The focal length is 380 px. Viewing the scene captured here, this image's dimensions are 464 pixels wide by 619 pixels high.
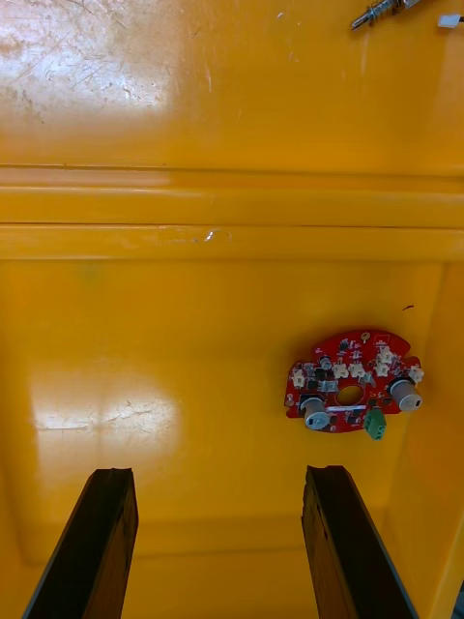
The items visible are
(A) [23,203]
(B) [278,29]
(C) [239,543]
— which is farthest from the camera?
(C) [239,543]

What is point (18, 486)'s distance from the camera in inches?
11.08

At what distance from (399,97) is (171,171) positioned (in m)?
0.131

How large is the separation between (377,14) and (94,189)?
6.35 inches

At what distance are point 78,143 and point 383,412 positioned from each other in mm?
264

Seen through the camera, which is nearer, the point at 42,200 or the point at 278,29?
the point at 42,200

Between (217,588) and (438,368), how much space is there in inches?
9.72

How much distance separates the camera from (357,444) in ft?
0.954

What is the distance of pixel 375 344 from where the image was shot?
0.242 m

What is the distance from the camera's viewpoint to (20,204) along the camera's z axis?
153 millimetres

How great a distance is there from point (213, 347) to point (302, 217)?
0.119 meters

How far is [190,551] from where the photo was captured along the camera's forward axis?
31.8 cm

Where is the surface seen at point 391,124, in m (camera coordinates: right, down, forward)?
(0.094, -0.098, 0.210)

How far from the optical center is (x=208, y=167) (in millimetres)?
212

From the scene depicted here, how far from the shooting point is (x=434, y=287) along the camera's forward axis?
0.813 feet

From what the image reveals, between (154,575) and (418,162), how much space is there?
0.363 meters

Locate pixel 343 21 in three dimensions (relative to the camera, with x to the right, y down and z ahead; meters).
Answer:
(0.062, -0.142, 0.191)

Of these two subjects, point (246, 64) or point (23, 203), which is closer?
point (23, 203)

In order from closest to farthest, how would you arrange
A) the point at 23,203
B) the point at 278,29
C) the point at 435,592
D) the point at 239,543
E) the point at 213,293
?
the point at 23,203
the point at 278,29
the point at 213,293
the point at 435,592
the point at 239,543

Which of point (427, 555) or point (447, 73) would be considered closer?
point (447, 73)

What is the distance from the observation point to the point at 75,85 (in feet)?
0.635

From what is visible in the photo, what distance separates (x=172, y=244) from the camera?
0.532ft

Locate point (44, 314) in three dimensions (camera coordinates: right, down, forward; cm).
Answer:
(-11.0, 0.9, 23.5)
